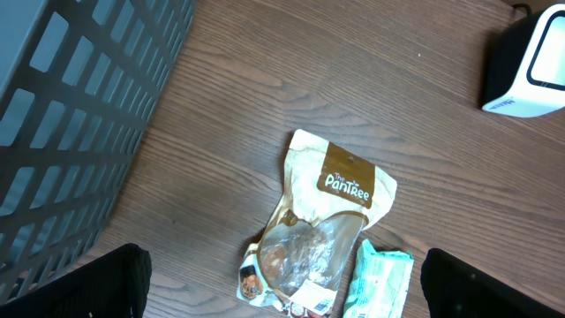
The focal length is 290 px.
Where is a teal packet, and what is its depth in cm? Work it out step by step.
Position in the image: (375, 299)
Opposite edges: (353, 278), (407, 290)
Size in pixels = √((407 − 353)² + (290 − 278)²) = 55 px
Physical size ≈ 7.2 cm
Distance from the camera = focal length × physical size ÷ size in pixels = 290 × 7.2 ÷ 55 = 38.0 cm
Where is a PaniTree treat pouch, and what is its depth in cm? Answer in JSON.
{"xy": [340, 190], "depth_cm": 33.0}
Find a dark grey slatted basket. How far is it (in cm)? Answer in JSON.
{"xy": [89, 51], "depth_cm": 16.4}
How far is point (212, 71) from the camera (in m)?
0.36
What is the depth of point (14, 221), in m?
0.16
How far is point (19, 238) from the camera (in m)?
0.17
